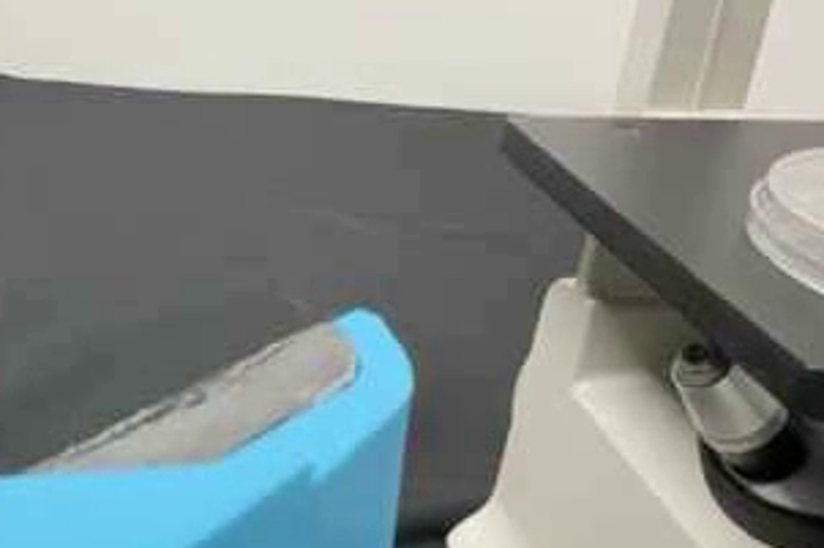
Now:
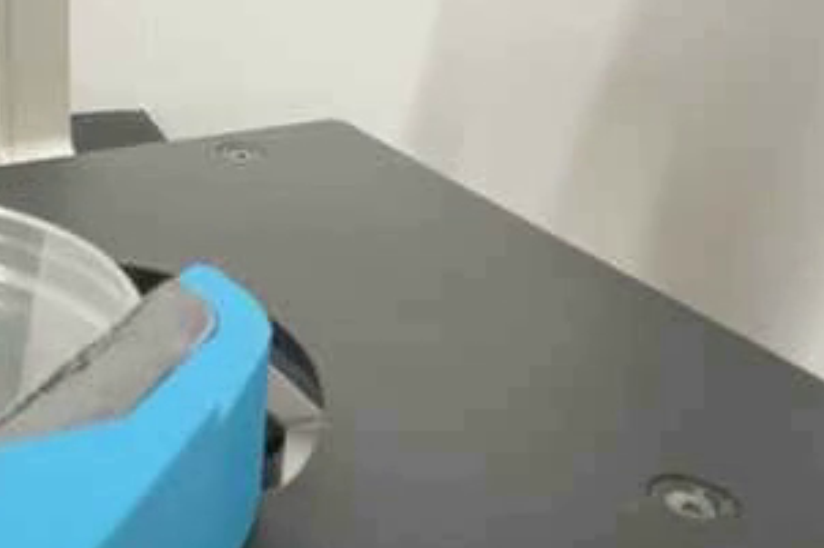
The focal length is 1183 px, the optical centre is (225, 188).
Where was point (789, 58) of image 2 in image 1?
out of view
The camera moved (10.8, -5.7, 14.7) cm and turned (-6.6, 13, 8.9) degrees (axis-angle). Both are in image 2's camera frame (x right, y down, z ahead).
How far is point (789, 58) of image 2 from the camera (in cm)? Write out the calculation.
Match in image 1: out of view, so can't triangulate
Estimated depth ≈ 36.0 cm
